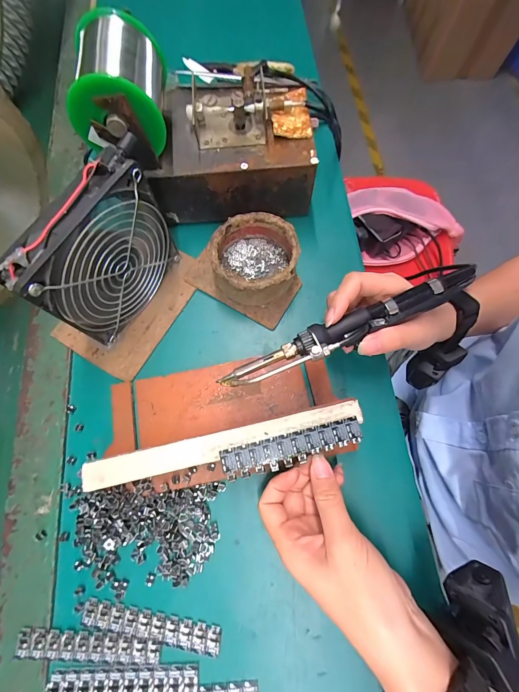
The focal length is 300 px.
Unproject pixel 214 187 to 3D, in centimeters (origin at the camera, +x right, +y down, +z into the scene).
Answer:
(-4.3, -15.2, 28.6)

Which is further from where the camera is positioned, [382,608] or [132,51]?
[132,51]

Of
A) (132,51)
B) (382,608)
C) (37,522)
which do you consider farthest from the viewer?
(37,522)

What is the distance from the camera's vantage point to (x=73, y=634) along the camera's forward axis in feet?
0.752

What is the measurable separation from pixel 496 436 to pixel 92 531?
358 mm

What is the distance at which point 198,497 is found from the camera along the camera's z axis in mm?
251

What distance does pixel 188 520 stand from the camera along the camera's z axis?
0.247 m

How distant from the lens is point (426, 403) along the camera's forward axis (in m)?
0.355

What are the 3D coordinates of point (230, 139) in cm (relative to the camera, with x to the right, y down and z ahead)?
(-2.7, -19.1, 27.7)

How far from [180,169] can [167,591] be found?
35.5 cm

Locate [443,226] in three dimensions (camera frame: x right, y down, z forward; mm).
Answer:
(378, -245, 615)

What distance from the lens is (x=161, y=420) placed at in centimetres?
27.0

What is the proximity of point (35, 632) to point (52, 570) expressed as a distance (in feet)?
0.134

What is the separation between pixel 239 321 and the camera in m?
0.304

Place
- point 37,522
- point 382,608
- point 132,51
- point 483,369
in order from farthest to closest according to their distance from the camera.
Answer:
point 483,369 → point 37,522 → point 132,51 → point 382,608

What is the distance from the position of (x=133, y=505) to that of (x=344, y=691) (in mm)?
205

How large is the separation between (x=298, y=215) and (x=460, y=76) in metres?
1.833

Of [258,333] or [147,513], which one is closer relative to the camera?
[147,513]

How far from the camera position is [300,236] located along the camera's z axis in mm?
330

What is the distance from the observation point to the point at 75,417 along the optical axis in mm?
278

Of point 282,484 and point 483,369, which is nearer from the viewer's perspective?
point 282,484

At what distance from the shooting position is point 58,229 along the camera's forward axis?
0.625ft

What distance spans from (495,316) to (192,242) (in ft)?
1.100
